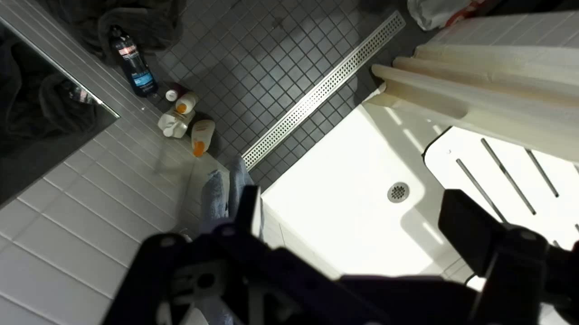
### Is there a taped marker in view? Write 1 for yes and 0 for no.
0

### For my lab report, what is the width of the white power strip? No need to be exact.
The camera can't see the white power strip from here.

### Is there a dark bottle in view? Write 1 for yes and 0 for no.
1

